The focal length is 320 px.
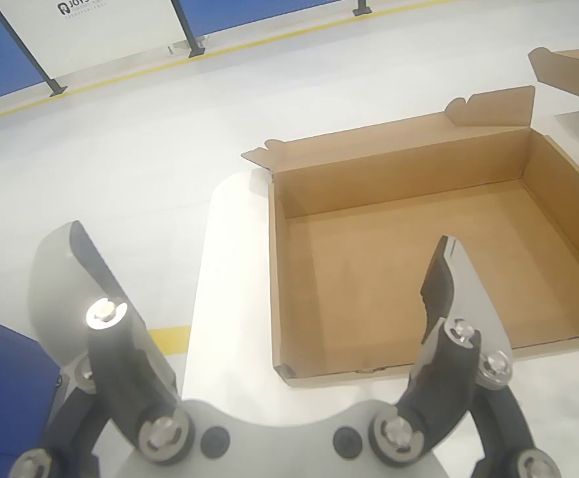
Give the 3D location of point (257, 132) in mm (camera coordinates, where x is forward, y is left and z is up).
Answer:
(1831, 190, 632)

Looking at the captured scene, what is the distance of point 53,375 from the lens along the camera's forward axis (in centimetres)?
109.4

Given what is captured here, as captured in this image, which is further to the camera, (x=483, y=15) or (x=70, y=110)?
(x=70, y=110)

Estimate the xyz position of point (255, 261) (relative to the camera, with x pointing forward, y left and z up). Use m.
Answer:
(0.394, 0.043, -0.028)

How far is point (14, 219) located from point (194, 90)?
1502mm

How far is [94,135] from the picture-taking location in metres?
2.240

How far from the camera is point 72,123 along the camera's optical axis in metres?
2.450

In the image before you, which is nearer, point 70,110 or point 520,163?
point 520,163

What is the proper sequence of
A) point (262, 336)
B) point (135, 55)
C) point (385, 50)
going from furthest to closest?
point (135, 55) > point (385, 50) > point (262, 336)

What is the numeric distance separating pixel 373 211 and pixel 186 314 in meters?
1.013

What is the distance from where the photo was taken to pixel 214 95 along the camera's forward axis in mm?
2229

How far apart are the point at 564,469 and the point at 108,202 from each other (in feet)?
6.493

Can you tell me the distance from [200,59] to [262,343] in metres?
3.065

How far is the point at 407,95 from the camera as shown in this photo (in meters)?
1.753

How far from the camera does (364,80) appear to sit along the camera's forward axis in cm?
193.7

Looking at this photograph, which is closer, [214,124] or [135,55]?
[214,124]

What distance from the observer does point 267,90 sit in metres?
2.112

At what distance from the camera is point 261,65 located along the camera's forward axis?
2.376 metres

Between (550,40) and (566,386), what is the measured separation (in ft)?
8.252

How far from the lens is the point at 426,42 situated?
2.087 metres

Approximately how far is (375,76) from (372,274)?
1975mm

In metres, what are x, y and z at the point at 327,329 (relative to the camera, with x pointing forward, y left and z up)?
(0.320, -0.038, -0.091)

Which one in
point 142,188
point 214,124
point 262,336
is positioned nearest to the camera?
point 262,336
